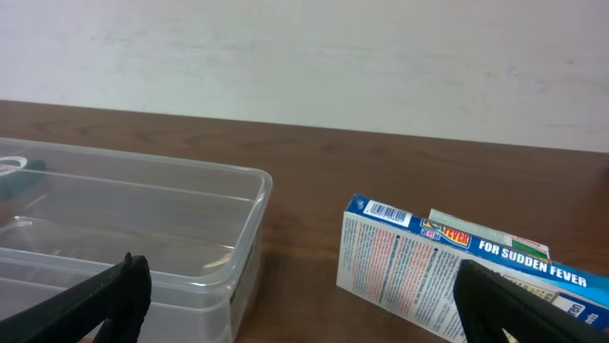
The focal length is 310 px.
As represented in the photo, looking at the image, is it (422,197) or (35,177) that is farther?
(422,197)

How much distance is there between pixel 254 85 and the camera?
0.570 m

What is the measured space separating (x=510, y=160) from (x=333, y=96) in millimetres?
333

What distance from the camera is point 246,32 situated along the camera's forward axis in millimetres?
523

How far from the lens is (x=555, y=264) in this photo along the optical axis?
0.191 m

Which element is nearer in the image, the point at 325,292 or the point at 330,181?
the point at 325,292

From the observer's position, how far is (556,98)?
537 mm

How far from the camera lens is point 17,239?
1.059 ft

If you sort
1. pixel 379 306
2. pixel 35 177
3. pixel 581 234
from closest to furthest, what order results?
pixel 379 306
pixel 35 177
pixel 581 234

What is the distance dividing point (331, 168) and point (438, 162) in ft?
0.620

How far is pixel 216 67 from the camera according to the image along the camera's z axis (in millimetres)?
560

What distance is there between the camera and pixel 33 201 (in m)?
0.325

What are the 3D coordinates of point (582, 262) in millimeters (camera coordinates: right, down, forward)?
(312, 102, 339)

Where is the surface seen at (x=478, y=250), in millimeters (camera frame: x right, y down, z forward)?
(116, 53, 202)

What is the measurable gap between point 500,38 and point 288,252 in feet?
1.578

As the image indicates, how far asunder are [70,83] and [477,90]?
77.3cm

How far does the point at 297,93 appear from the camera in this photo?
571mm

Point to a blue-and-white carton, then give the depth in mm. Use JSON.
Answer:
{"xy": [429, 267], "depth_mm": 223}
